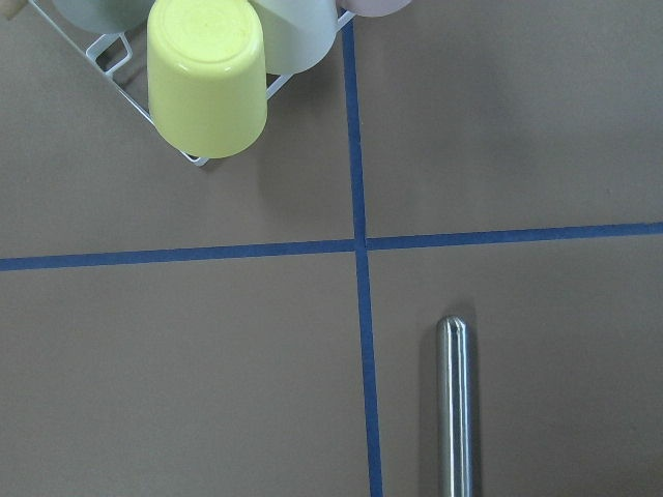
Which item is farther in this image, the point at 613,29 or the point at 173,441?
the point at 613,29

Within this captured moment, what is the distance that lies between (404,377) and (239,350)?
132mm

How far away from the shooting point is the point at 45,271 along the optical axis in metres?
0.39

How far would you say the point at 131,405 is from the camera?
1.247ft

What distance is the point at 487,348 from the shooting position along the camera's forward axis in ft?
1.26

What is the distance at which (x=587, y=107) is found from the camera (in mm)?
398

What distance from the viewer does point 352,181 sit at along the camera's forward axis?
393mm

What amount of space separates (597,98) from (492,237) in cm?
14.7

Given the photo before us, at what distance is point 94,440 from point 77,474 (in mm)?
29

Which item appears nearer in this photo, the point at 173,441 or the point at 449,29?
the point at 173,441

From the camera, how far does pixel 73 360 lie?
1.256 feet

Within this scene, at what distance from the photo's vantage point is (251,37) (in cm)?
24.7

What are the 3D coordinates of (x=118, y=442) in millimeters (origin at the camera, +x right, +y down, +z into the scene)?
(-168, 150, 378)

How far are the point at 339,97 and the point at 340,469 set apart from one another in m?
0.30

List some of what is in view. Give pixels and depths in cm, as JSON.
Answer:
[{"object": "yellow cup", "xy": [205, 78], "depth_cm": 24.4}, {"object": "steel rod", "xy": [455, 405], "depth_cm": 36.8}]

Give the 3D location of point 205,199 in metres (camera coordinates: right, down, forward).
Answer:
(-0.103, -0.042, 0.393)

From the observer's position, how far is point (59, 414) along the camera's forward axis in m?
0.38
